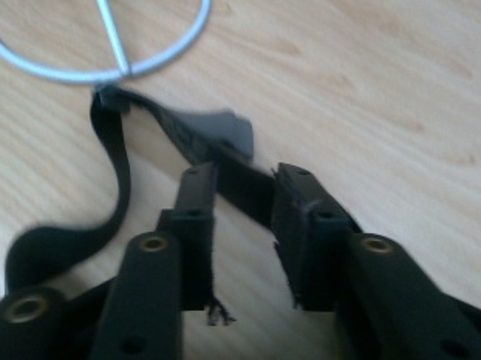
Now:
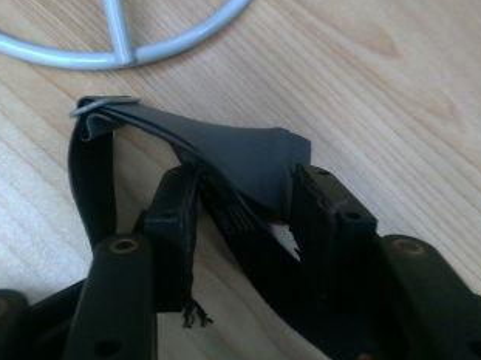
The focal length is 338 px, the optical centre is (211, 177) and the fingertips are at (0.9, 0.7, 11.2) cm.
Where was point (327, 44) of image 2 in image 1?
[252, 53]
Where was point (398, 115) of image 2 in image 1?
[308, 87]
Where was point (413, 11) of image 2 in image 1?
[304, 28]
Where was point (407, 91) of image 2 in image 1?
[311, 73]
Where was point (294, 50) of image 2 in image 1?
[232, 59]
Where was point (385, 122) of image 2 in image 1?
[301, 92]
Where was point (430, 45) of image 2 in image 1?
[320, 45]
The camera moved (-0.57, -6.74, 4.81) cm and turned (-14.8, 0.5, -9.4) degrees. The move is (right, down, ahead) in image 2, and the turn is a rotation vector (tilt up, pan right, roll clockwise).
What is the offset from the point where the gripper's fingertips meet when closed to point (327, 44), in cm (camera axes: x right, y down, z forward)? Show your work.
Match in image 1: (252, 53)
Lens distortion: small
Corrected for the turn = (252, 53) rotated by (14.8, -0.5, 9.4) degrees = (285, -48)
Disparity in y = -48 - 44 = -92 px
Pixels from centre = -48 - 177 = -225 px
Depth = (focal length × move down - pixels from centre × move ahead) / disparity = (338 × (-6.74) - (-225) × 4.81) / (-92) = (-2278.12 - (-1082.25)) / (-92) = -1195.87 / (-92) = 13.0 cm
Right of the camera = (x - centre x) × depth / focal length = (327 - 211) × 13.0 / 338 = 4.5 cm
Down from the camera = (y - centre y) × depth / focal length = (44 - 177) × 13.0 / 338 = -5.1 cm
From the fingertips = (right, down, depth) - fingertips = (4.5, -5.1, 13.0) - (0.9, 0.7, 11.2) = (3.6, -5.8, 1.8) cm
Would closing now pinch that exact spot? no
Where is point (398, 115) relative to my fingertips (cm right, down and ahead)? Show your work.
Match in image 1: (308, 87)
Lens distortion: small
Corrected for the turn = (308, 87) rotated by (14.8, -0.5, 9.4) degrees = (337, 5)
Disparity in y = 5 - 115 = -110 px
Pixels from centre = 5 - 177 = -172 px
Depth = (focal length × move down - pixels from centre × move ahead) / disparity = (338 × (-6.74) - (-172) × 4.81) / (-110) = (-2278.12 - (-827.32)) / (-110) = -1450.8 / (-110) = 13.2 cm
Right of the camera = (x - centre x) × depth / focal length = (398 - 211) × 13.2 / 338 = 7.3 cm
Down from the camera = (y - centre y) × depth / focal length = (115 - 177) × 13.2 / 338 = -2.4 cm
From the fingertips = (right, down, depth) - fingertips = (7.3, -2.4, 13.2) - (0.9, 0.7, 11.2) = (6.4, -3.1, 2.0) cm
Would closing now pinch that exact spot? no
